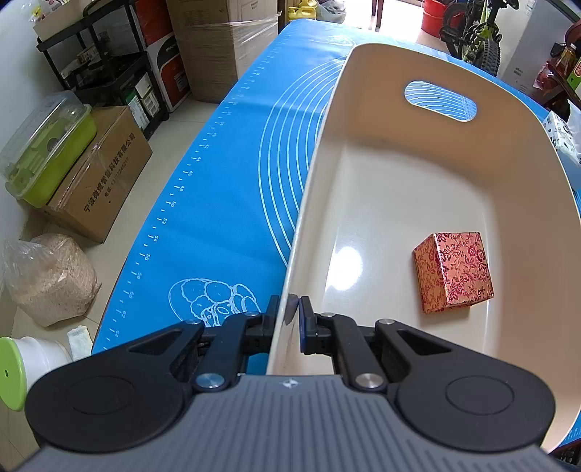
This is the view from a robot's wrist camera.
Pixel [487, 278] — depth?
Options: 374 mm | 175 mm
175 mm
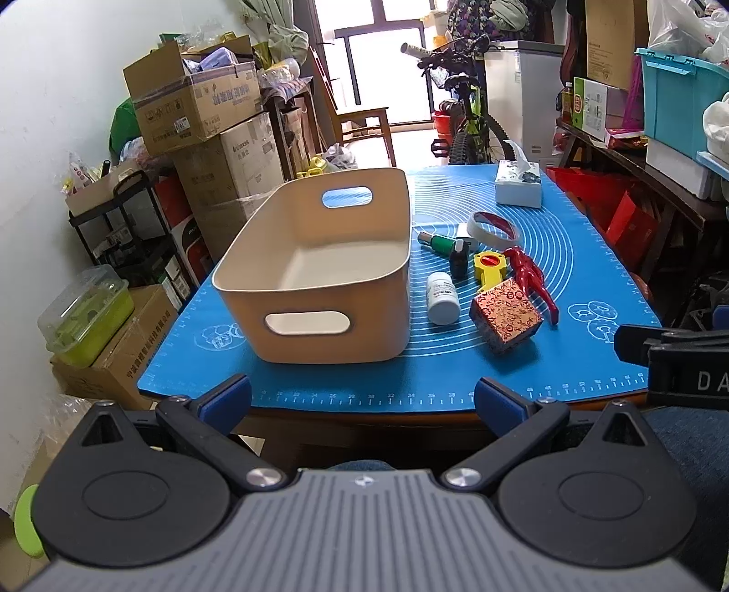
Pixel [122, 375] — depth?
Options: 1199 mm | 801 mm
801 mm
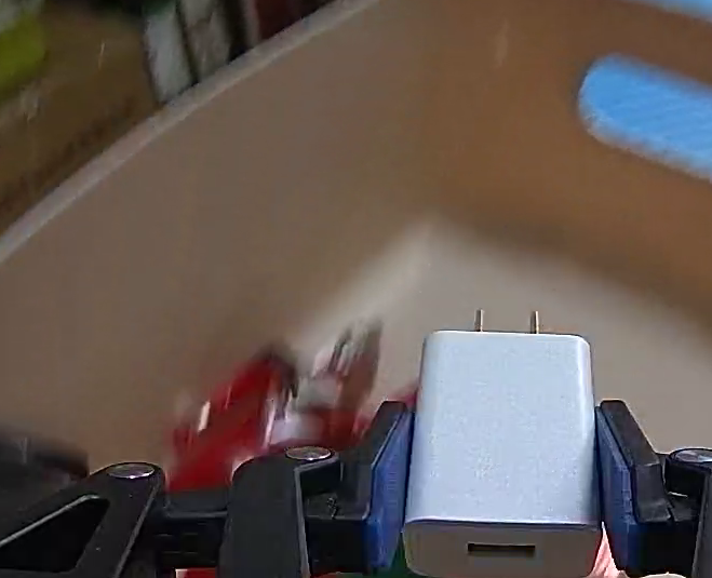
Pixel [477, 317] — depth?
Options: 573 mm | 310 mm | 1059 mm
310 mm
